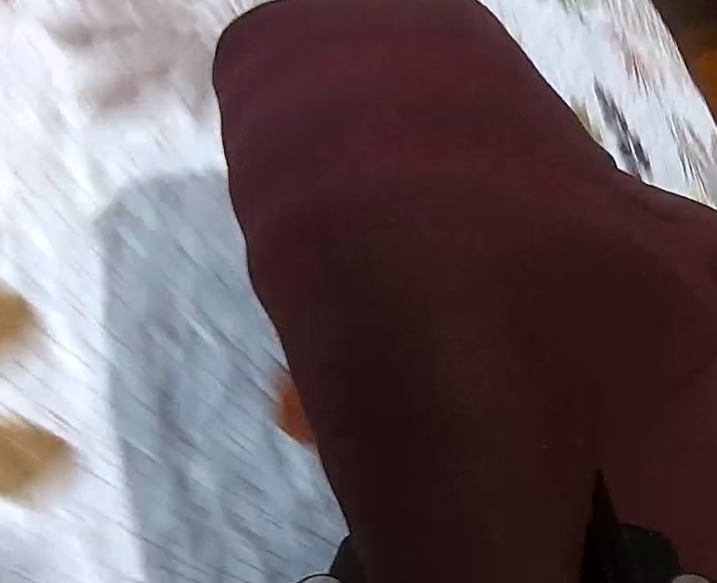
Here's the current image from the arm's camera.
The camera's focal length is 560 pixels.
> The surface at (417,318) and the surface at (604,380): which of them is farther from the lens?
the surface at (604,380)
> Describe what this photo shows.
A large shape in dark maroon fabric, apparently a clothed leg, lies over a blurry, pale patterned surface with a grey shadow and a few tan and orange blurs.
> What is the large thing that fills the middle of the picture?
It is something covered in dark maroon fabric, which looks like a person's leg in pants.
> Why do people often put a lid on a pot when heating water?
A lid traps the heat, so the water boils faster.
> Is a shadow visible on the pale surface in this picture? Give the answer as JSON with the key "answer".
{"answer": "yes"}
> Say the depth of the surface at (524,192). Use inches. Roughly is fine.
about 5 inches
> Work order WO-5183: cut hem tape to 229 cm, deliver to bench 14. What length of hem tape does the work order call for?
The work order calls for 229 cm of hem tape.
